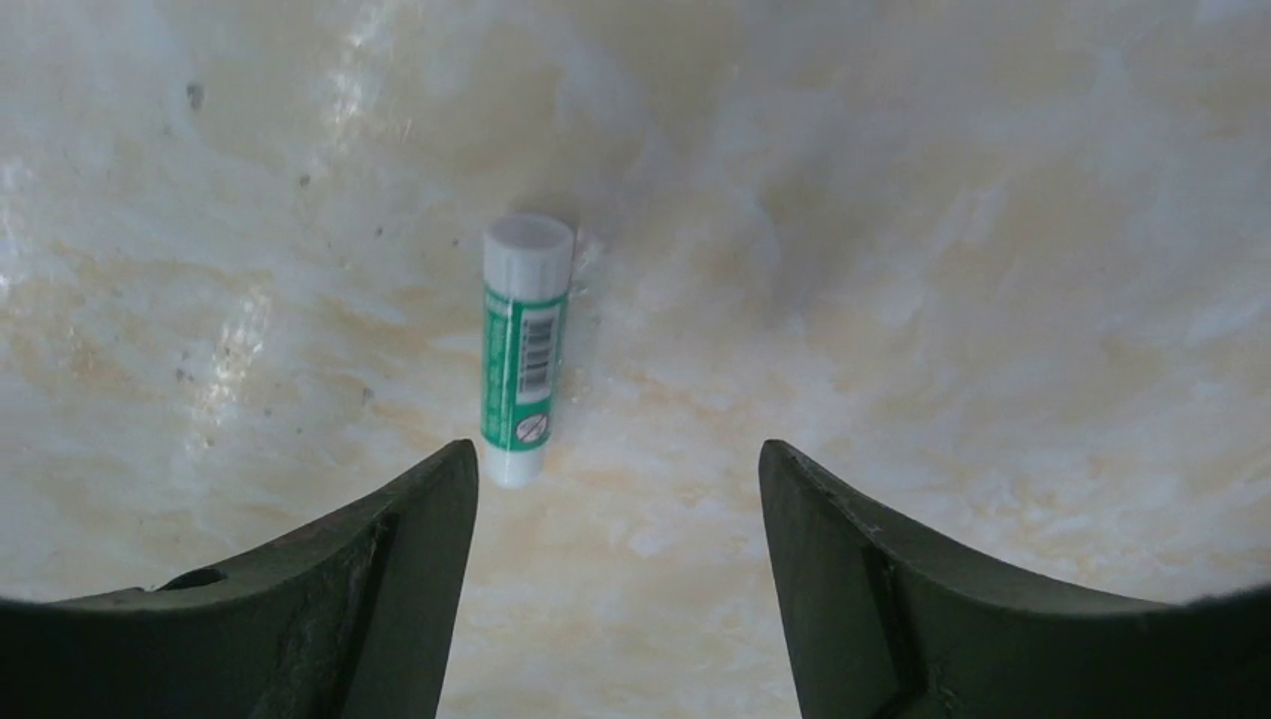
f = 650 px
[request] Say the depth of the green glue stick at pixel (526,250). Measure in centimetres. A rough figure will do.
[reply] Close to 14 centimetres.
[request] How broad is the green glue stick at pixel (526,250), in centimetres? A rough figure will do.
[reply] Probably around 2 centimetres.
